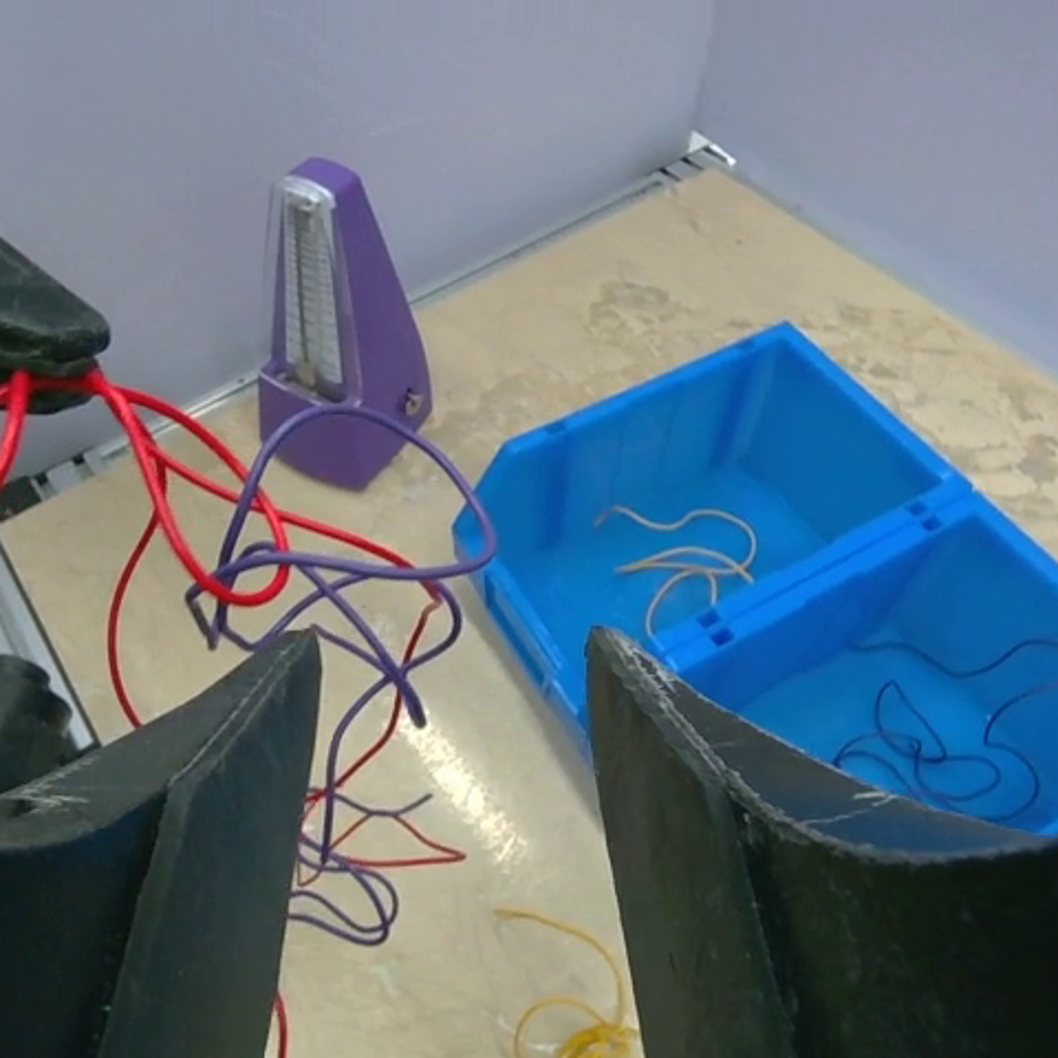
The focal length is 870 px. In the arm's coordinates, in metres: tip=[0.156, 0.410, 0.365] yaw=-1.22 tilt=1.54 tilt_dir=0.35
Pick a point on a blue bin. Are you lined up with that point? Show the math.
Blue bin: at (704, 408)
Spot straight below the gripper: (487, 1010)
Offset right in the image ≈ 0.144 m
Offset up in the image ≈ 0.318 m
Image right, in the arm's axes = (cos(yaw), sin(yaw)) = (cos(-1.22), sin(-1.22)) = (0.344, -0.939)
Image up, in the arm's axes = (-sin(yaw), cos(yaw)) = (0.939, 0.344)
Move = offset right × image right + offset up × image up = 0.144 × (0.344, -0.939) + 0.318 × (0.939, 0.344) = (0.348, -0.026) m
Target = tip + move = (0.156, 0.410) + (0.348, -0.026) = (0.504, 0.384) m
Distance to move = √(0.348² + (-0.026)²) = 0.349 m
Lined up (within 0.02 m)? 0.349 ≥ 0.02, so no
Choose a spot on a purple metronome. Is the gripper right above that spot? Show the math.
Purple metronome: at (325, 331)
Spot straight below the gripper: (487, 1010)
Offset right in the image ≈ -0.090 m
Offset up in the image ≈ 0.354 m
Image right, in the arm's axes = (cos(yaw), sin(yaw)) = (cos(-1.22), sin(-1.22)) = (0.344, -0.939)
Image up, in the arm's axes = (-sin(yaw), cos(yaw)) = (0.939, 0.344)
Move = offset right × image right + offset up × image up = -0.090 × (0.344, -0.939) + 0.354 × (0.939, 0.344) = (0.301, 0.206) m
Target = tip + move = (0.156, 0.410) + (0.301, 0.206) = (0.457, 0.616) m
Distance to move = √(0.301² + 0.206²) = 0.365 m
Lined up (within 0.02 m)? 0.365 ≥ 0.02, so no
